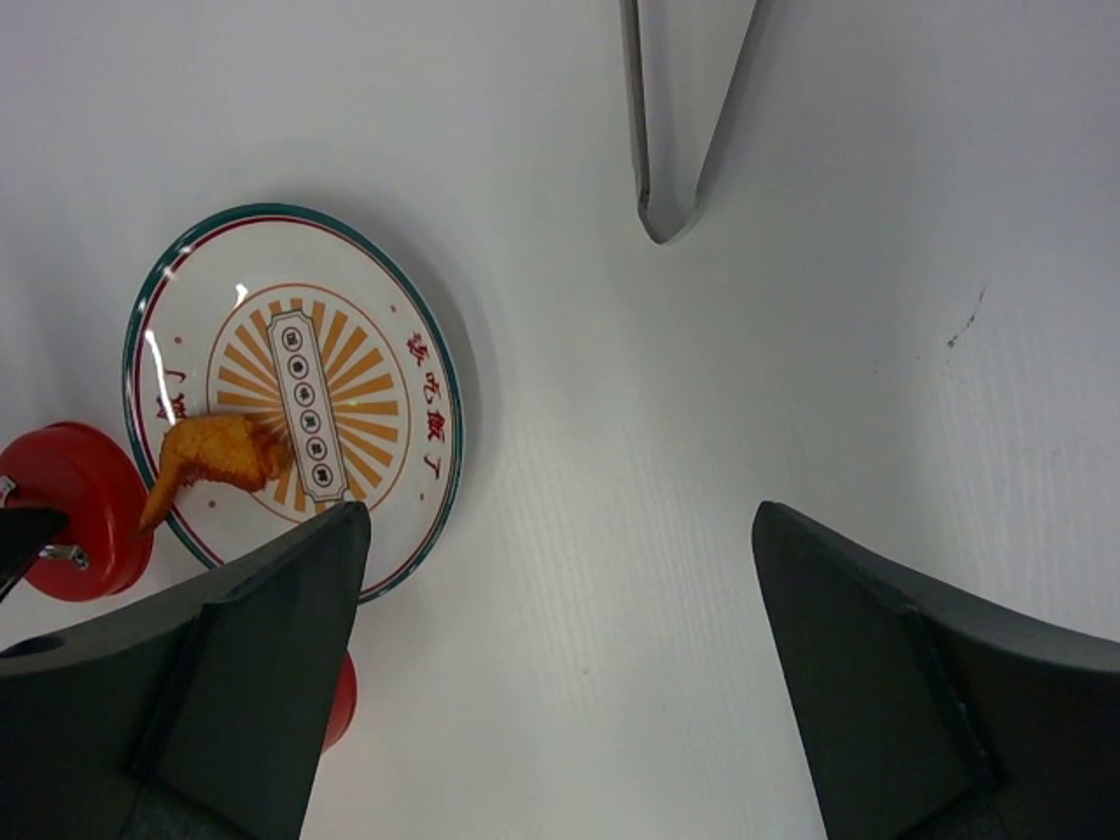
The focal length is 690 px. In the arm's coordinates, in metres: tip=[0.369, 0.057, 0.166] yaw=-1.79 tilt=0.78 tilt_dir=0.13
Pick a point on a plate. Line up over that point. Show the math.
Plate: at (273, 315)
Where the gripper would land: (679, 422)
Gap right in the picture ≈ -0.202 m
Gap up in the picture ≈ 0.048 m
Picture right, in the arm's axes = (cos(yaw), sin(yaw)) = (cos(-1.79), sin(-1.79)) = (-0.217, -0.976)
Picture up, in the arm's axes = (-sin(yaw), cos(yaw)) = (0.976, -0.217)
Move = gap right * picture right + gap up * picture up = -0.202 * (-0.217, -0.976) + 0.048 * (0.976, -0.217) = (0.091, 0.187) m
Goal = tip + move = (0.369, 0.057) + (0.091, 0.187) = (0.460, 0.244) m
Length of the move = sqrt(0.091^2 + 0.187^2) = 0.208 m
Already lined up (within 0.02 m)? 0.208 >= 0.02, so no
